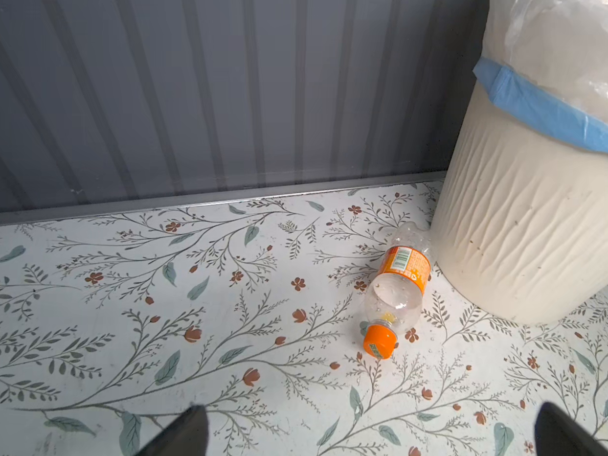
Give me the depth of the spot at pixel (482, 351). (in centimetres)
33.8 centimetres
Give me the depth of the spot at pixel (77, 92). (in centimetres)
41.0 centimetres
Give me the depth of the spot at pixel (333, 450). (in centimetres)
28.5 centimetres
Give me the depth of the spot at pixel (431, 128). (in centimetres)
52.1 centimetres
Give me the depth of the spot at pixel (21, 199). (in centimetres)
48.8 centimetres
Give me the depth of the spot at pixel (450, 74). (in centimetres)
45.9 centimetres
